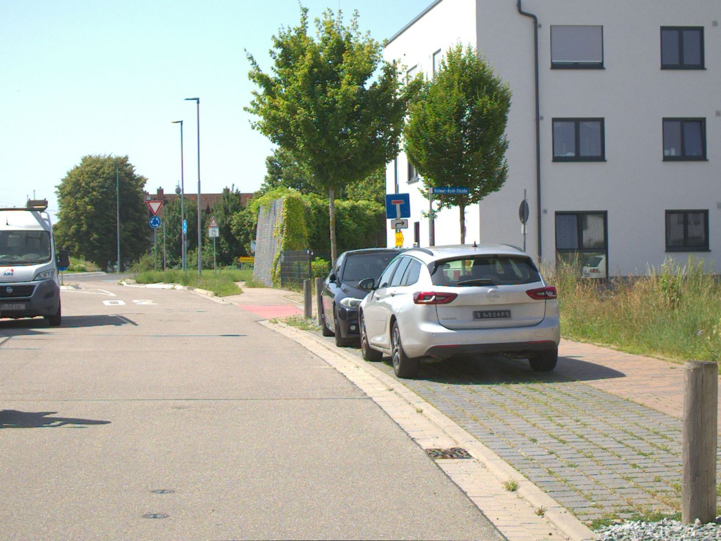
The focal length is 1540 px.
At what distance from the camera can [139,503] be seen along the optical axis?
30.7ft

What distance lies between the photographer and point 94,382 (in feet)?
57.9

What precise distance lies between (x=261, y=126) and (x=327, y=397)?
49.1 ft

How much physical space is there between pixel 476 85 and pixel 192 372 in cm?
2004

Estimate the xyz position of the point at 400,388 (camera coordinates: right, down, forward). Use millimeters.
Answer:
(435, 1276, 16809)

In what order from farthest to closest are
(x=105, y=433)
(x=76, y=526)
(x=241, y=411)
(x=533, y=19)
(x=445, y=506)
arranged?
(x=533, y=19)
(x=241, y=411)
(x=105, y=433)
(x=445, y=506)
(x=76, y=526)

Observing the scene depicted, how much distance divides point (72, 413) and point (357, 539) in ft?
21.3

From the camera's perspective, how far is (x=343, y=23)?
3071 centimetres

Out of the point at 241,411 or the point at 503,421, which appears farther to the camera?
the point at 241,411

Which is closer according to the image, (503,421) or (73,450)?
(73,450)

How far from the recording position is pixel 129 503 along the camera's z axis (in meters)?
9.35

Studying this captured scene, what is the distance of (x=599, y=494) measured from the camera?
377 inches

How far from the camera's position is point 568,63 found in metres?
47.6

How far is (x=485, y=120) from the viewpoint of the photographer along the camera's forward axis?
37.5 meters

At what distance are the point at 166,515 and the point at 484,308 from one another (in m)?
8.16

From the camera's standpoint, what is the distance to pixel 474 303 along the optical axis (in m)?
16.6

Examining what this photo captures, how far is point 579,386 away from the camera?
16.3 m

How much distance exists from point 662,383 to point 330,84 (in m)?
15.2

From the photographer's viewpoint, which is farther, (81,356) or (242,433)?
(81,356)

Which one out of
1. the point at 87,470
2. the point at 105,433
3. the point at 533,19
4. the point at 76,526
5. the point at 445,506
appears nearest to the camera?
the point at 76,526

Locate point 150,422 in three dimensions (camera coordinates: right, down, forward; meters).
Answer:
(-1.86, 1.33, 13.64)

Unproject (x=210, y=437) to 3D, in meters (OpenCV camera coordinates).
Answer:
(-1.22, 1.35, 12.59)

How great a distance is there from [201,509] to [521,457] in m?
2.93
